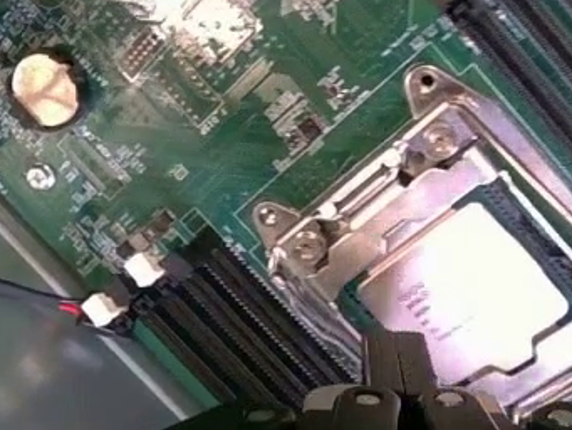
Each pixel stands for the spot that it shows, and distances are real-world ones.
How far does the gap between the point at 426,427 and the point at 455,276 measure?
0.221ft

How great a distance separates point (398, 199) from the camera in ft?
0.54

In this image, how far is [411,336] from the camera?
0.483 ft

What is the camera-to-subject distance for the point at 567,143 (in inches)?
5.97

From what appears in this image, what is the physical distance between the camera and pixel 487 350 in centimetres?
17.2

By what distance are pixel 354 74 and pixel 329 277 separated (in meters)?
0.05

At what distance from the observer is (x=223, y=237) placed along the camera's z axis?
19.2cm

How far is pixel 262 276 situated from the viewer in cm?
19.3

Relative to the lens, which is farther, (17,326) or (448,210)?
(17,326)

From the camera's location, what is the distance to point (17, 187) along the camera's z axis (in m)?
0.21

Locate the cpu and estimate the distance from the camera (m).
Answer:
[477,277], 0.166 m

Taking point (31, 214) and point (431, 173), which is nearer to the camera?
point (431, 173)

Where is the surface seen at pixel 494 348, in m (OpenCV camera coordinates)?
(0.055, 0.035, 0.172)

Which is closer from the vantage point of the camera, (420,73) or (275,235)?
(420,73)

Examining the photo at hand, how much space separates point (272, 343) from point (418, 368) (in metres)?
0.07

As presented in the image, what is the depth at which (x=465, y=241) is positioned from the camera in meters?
0.16

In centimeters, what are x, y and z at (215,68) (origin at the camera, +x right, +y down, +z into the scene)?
(-1.8, -3.9, 17.4)

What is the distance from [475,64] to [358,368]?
9.2 centimetres
